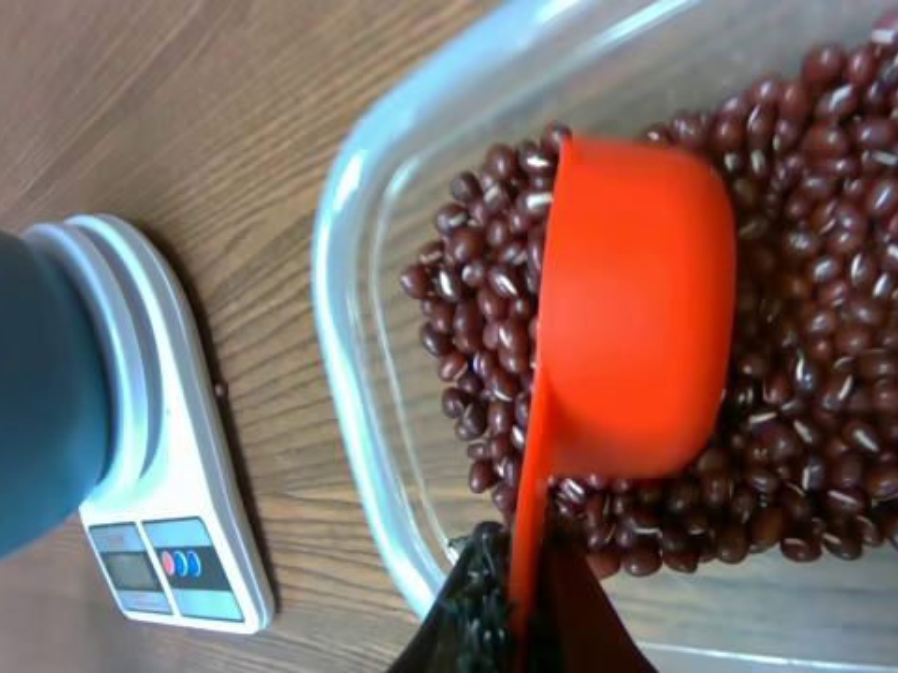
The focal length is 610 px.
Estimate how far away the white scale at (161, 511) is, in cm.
30.6
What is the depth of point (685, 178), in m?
0.10
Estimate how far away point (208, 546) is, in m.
0.28
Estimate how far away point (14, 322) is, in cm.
23.4
